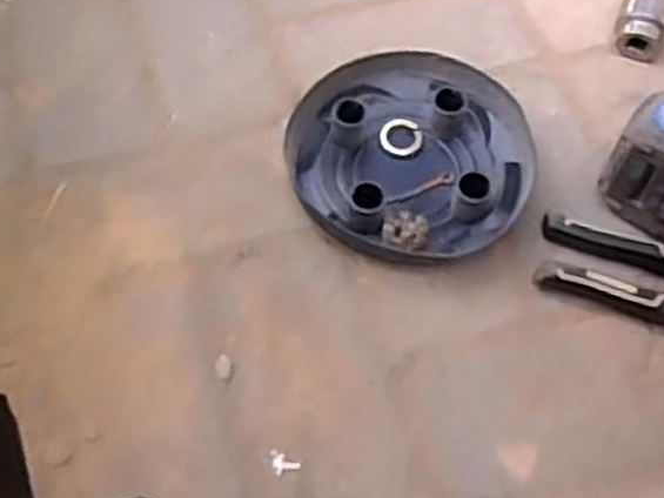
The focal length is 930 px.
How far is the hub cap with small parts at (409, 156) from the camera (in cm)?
64.4
